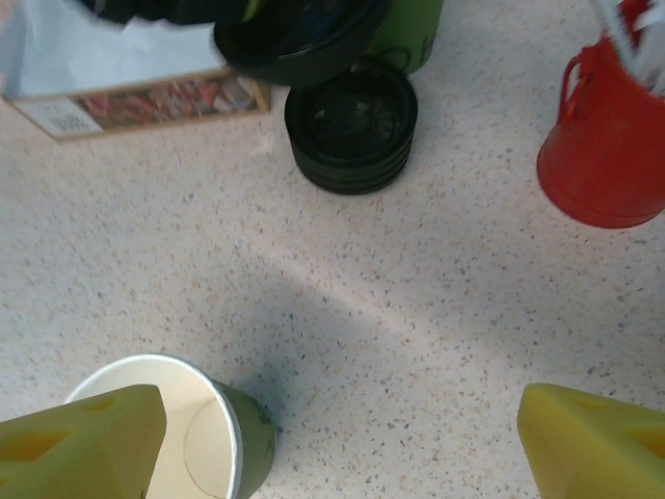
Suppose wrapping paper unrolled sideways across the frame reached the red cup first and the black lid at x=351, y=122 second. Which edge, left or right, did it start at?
Right
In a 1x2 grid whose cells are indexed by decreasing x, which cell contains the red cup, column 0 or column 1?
Column 0
